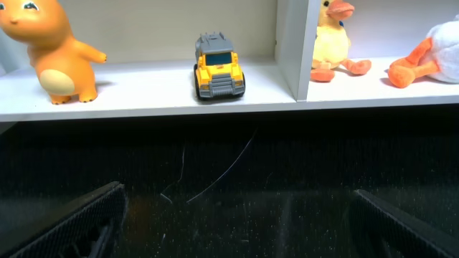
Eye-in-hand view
Is the truck narrower than 3 cm or not?
A: No
B: Yes
Answer: A
To get the truck over to the orange toy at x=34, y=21, would it have to go right or left in the image?
A: right
B: left
Answer: B
Which vertical direction in the image is the orange toy from the truck? Select up or down.
A: down
B: up
Answer: B
From the viewpoint of the camera, is the yellow duck plush to the right or left of the truck?
A: left
B: right
Answer: B
